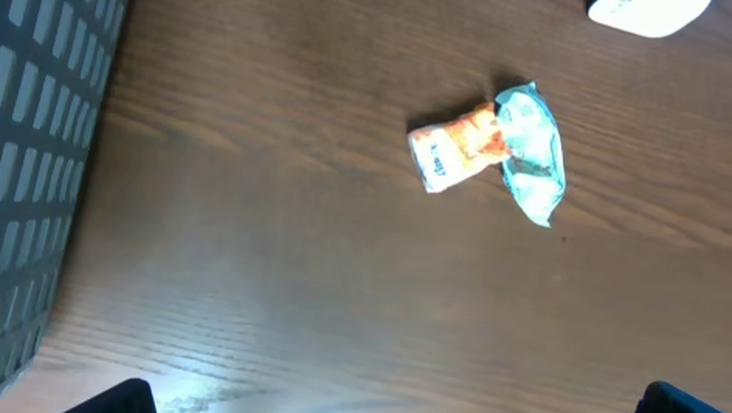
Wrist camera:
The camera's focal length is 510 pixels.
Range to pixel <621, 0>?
about 427 mm
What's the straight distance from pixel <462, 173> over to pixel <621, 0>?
about 207 mm
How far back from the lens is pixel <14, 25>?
about 210 mm
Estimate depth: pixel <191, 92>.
about 402 mm
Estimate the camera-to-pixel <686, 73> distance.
about 477 mm
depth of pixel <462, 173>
about 402 mm
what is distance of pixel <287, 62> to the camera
about 415 mm
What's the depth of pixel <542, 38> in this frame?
about 452 mm
